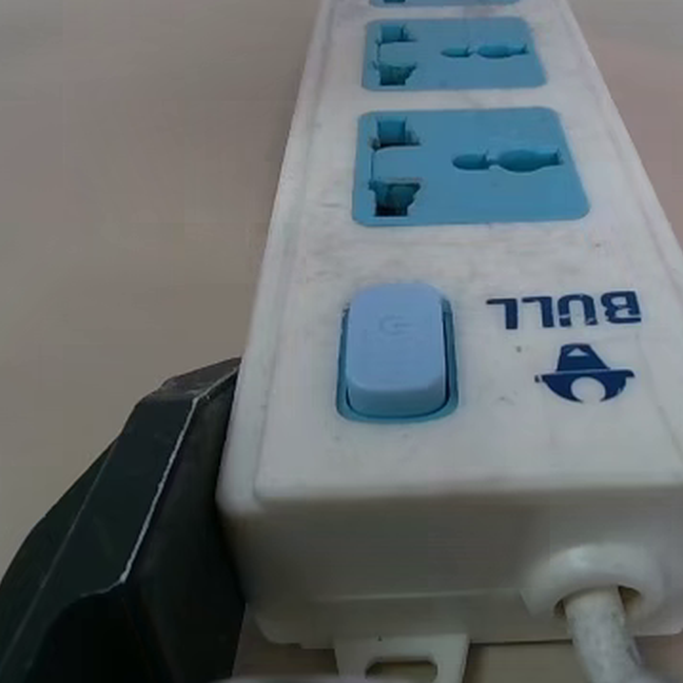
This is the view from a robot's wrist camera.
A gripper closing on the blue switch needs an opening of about 11 mm.
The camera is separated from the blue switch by 77 mm.
